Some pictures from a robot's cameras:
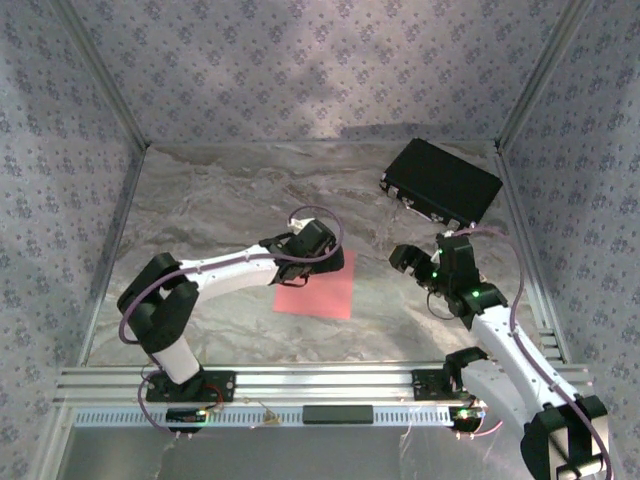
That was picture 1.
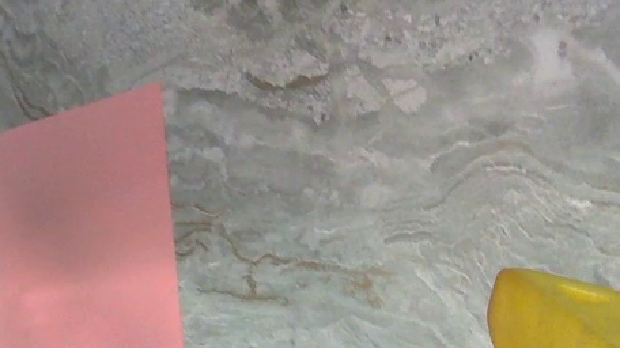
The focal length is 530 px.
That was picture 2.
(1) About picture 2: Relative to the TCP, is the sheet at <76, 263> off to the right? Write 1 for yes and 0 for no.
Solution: 0
